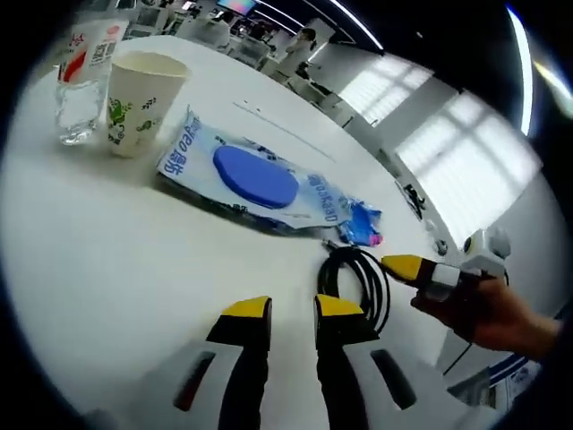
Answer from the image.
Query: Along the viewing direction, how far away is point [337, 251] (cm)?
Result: about 21 centimeters
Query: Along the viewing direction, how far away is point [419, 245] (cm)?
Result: about 66 centimeters
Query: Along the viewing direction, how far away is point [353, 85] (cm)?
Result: about 372 centimeters
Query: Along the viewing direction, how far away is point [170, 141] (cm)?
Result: about 16 centimeters
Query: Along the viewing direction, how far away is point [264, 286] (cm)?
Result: about 14 centimeters
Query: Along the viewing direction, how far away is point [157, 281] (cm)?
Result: about 9 centimeters
